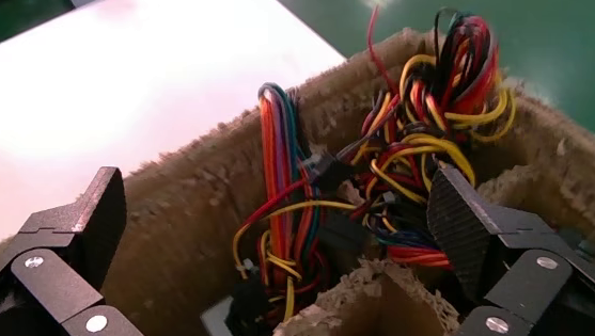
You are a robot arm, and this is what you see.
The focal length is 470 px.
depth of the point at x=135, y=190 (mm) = 238
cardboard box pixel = x=194, y=200
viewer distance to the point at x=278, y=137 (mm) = 230
